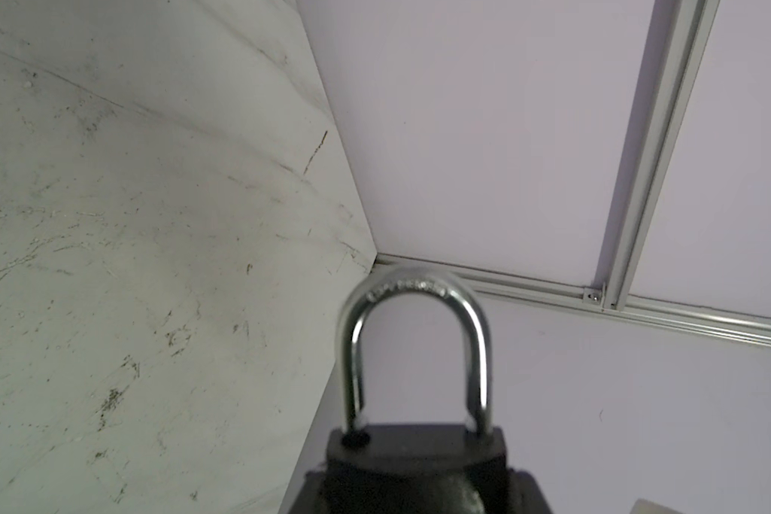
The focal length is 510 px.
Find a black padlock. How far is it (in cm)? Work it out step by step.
Location: (417, 482)
Edge pixels: (331, 436), (504, 443)
Apparent span = √((504 − 331)² + (443 − 436)²) = 173 px
Real span ≈ 3.1 cm
Distance from the camera = focal length × real span / apparent span = 510 × 3.1 / 173 = 9.1 cm
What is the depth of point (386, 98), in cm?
63.4
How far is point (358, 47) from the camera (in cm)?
58.9
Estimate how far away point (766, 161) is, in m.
0.533
